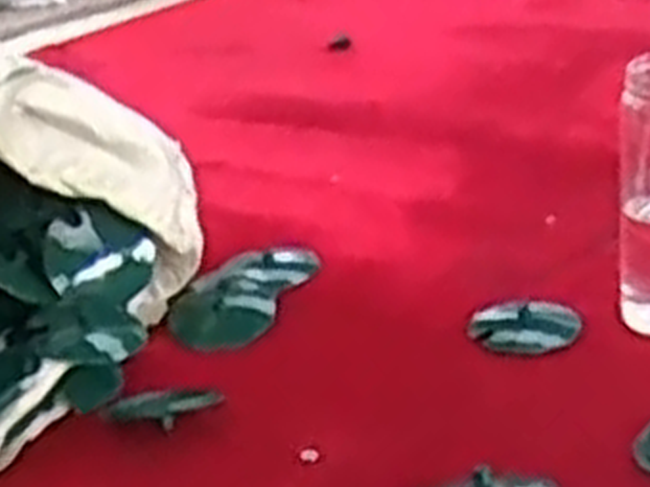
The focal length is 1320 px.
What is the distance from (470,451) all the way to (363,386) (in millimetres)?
117

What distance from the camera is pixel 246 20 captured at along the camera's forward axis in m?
1.760

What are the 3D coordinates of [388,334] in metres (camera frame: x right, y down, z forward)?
(0.046, 0.066, 0.954)

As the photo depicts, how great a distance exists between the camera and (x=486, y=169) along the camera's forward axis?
1.225 m

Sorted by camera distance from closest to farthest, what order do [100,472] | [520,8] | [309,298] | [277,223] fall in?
1. [100,472]
2. [309,298]
3. [277,223]
4. [520,8]

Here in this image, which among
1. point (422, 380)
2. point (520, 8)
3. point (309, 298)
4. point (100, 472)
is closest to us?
point (100, 472)

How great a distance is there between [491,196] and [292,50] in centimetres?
60.4

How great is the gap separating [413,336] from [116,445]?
23.8 centimetres

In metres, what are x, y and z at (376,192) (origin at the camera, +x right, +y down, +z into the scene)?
(0.047, -0.046, 1.192)

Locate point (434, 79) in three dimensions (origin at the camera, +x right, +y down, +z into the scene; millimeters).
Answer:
(131, -196, 1581)

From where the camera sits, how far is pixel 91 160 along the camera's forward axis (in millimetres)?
919

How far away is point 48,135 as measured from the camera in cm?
90.4

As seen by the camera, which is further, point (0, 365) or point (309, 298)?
point (309, 298)

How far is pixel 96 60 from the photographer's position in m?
1.638

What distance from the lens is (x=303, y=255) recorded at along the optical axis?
1.072 metres

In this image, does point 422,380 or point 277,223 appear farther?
point 277,223

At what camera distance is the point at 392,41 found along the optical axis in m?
1.716

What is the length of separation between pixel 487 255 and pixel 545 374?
0.173m

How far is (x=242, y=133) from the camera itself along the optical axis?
1388 millimetres

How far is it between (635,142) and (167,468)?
0.391 meters

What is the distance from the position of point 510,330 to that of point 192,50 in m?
0.873

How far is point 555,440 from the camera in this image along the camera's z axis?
0.792 m
